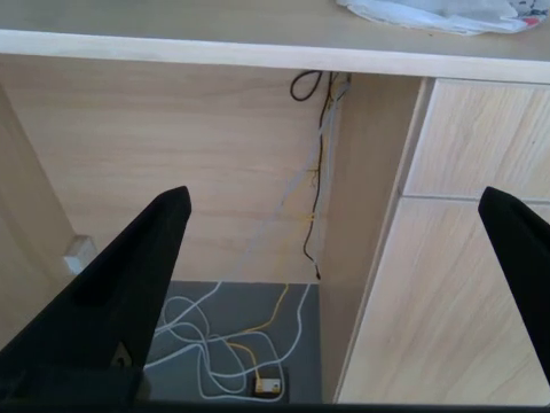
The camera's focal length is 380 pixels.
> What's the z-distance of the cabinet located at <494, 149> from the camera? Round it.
roughly 35 cm
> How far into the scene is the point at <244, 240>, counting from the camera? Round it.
roughly 115 cm
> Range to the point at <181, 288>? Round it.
roughly 125 cm
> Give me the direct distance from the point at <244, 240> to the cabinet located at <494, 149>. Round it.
roughly 86 cm
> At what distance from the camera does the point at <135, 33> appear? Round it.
roughly 32 cm
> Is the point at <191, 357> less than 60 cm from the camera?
no
